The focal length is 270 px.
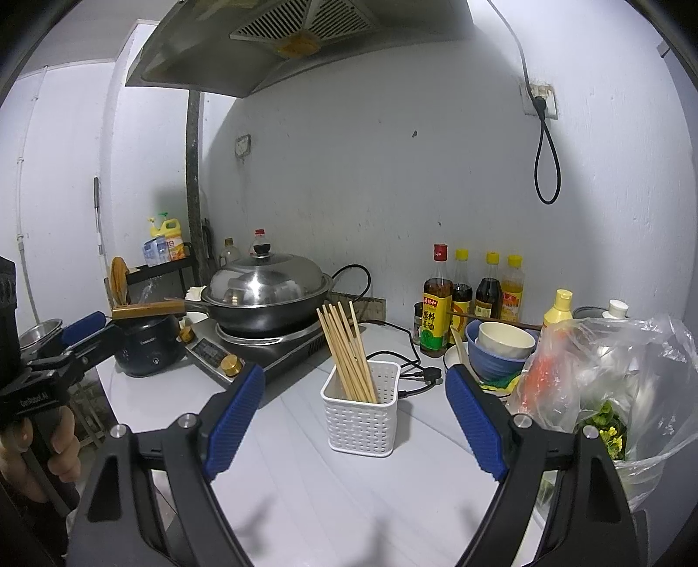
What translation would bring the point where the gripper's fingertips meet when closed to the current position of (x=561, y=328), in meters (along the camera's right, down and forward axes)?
(0.234, 0.005, 0.104)

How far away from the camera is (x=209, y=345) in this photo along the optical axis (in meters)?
0.541

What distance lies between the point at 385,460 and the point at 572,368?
0.287m

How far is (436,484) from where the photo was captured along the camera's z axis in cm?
28.9

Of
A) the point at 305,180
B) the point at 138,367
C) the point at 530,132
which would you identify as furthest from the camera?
the point at 305,180

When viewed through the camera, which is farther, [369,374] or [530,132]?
[530,132]

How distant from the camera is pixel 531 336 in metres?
0.443

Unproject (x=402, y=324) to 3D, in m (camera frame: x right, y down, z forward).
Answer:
(0.143, 0.095, 0.776)

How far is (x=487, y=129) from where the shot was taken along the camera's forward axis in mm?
496

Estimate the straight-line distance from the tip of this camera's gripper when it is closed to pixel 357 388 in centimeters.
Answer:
27.8

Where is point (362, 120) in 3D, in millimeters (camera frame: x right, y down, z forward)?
(27, -485, 646)

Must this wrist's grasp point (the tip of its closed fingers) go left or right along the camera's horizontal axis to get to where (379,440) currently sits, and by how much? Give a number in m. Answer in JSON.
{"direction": "right", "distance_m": 0.036}

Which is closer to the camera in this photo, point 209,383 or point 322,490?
point 322,490

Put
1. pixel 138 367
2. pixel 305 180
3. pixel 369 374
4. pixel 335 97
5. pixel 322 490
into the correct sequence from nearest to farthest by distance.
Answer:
pixel 322 490, pixel 369 374, pixel 138 367, pixel 335 97, pixel 305 180

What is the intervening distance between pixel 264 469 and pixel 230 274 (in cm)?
40.5

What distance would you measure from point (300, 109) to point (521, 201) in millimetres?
723

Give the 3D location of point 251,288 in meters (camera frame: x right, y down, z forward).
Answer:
(-0.209, -0.008, 0.526)

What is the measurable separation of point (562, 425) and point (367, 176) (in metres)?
0.708

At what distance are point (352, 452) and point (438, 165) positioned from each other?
644 millimetres

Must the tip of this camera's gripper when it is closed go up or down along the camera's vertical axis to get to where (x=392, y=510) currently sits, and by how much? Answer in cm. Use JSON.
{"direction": "down", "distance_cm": 24.6}

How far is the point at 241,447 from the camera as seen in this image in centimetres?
35.9

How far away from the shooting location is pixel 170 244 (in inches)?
37.76

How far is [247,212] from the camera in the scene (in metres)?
0.979

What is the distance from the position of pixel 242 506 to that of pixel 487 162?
810 mm

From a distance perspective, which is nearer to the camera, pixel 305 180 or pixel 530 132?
pixel 530 132

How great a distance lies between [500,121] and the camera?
470 millimetres

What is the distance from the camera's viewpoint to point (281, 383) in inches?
21.11
